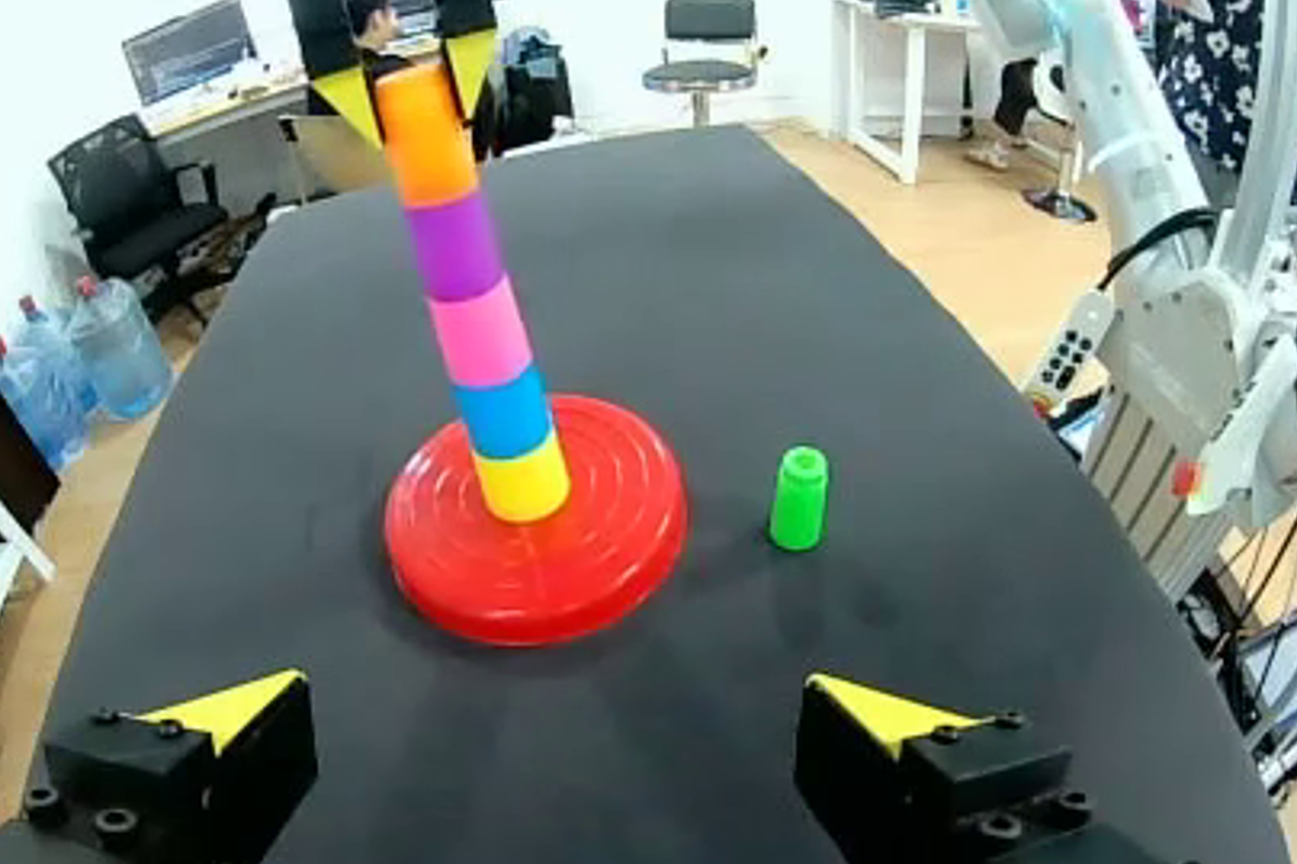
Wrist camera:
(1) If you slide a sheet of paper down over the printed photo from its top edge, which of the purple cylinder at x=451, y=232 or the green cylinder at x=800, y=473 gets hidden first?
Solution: The purple cylinder
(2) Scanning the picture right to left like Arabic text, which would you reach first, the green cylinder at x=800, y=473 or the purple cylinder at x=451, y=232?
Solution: The green cylinder
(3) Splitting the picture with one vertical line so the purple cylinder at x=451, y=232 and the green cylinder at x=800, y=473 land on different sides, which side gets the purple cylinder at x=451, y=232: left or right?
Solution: Left
